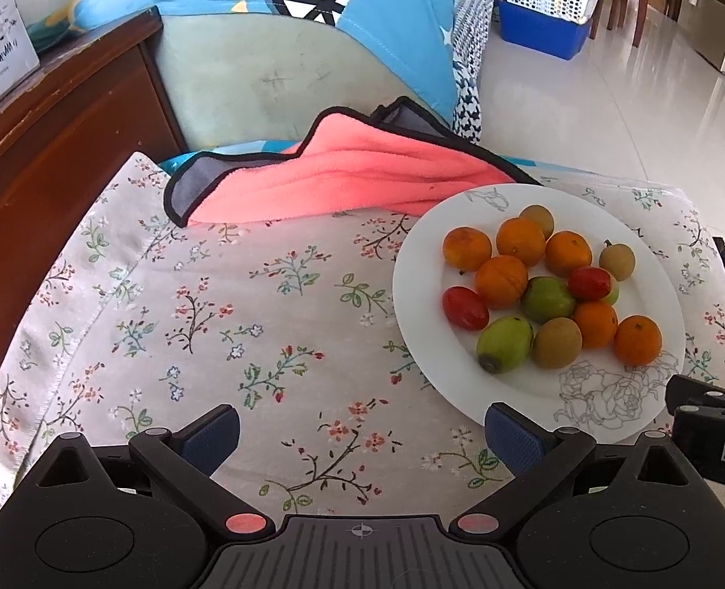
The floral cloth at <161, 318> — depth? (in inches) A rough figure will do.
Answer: Roughly 10 in.
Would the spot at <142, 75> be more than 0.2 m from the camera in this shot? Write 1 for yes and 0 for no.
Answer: 1
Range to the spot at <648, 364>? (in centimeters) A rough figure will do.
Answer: Roughly 20 cm.
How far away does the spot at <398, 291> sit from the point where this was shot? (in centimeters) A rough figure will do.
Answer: Roughly 24 cm.
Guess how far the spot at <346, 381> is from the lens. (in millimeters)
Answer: Roughly 222 mm.
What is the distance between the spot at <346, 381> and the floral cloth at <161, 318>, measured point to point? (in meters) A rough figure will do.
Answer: Roughly 0.15 m.
